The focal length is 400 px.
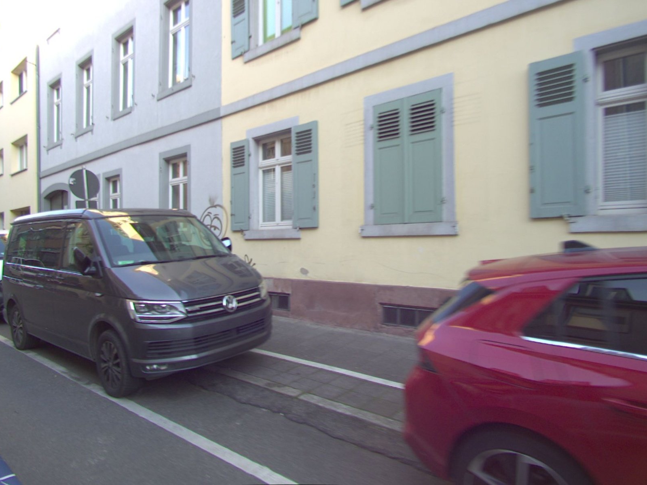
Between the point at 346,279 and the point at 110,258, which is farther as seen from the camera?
the point at 346,279

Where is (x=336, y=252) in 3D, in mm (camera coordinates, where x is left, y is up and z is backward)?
(-197, -167, -6609)

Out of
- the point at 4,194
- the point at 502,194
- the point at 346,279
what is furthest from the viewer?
the point at 4,194

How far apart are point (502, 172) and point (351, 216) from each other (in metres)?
2.24

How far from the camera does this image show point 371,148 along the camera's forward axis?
6237 mm

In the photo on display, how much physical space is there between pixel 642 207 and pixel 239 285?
4332 mm

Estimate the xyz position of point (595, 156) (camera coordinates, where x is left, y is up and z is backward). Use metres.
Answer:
(-2.93, 0.91, -4.60)

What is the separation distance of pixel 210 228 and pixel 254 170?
8.75 ft

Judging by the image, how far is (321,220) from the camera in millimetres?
6799

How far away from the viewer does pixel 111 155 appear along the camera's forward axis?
11385 millimetres

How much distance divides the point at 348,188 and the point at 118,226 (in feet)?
11.4

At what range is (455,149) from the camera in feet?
17.9

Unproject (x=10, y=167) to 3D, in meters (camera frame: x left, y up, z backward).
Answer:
(13.99, 3.28, -17.04)

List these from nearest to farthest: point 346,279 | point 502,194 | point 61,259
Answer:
1. point 61,259
2. point 502,194
3. point 346,279

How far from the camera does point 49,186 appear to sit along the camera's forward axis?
47.5 feet

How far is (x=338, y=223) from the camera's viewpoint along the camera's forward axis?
6.59 metres

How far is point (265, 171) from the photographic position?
8056 mm

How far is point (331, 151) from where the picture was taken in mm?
6681

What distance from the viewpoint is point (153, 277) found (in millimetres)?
3810

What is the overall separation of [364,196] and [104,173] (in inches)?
357

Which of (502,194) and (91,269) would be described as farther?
(502,194)

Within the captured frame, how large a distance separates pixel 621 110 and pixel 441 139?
1908 millimetres

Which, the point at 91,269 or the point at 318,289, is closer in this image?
the point at 91,269
